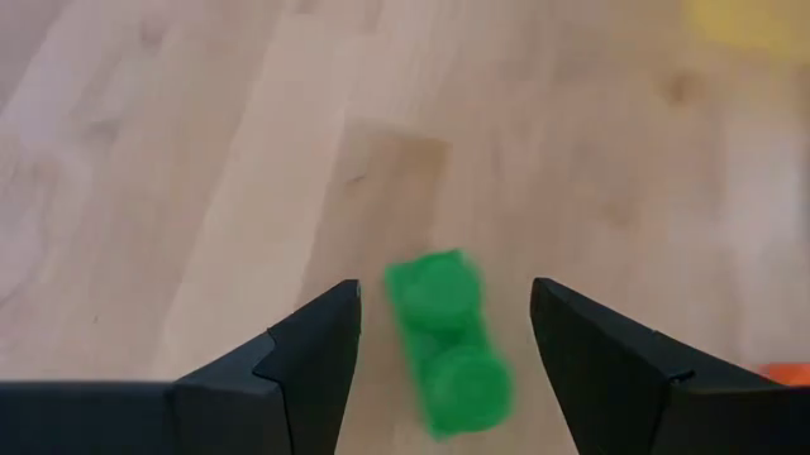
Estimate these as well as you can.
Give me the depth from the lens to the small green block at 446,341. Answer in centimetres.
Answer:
13.6
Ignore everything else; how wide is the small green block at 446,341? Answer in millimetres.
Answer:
29
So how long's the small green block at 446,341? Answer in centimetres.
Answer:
5.9
